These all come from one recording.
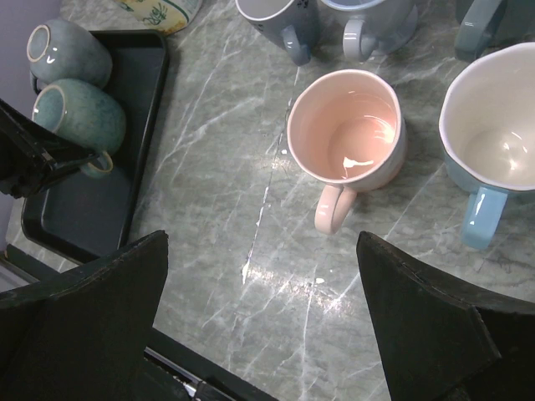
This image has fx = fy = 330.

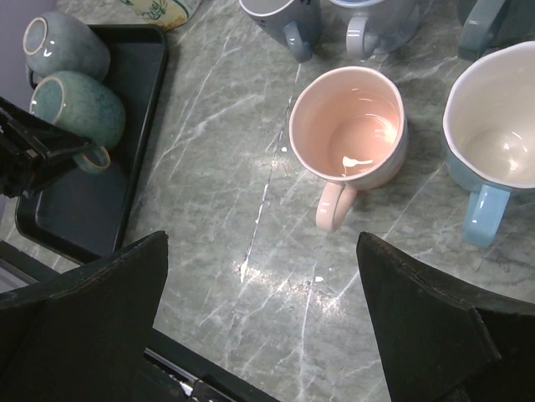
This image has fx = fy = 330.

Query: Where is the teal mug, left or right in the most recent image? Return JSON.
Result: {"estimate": "left"}
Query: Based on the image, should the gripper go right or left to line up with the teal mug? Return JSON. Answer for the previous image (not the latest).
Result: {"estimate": "left"}
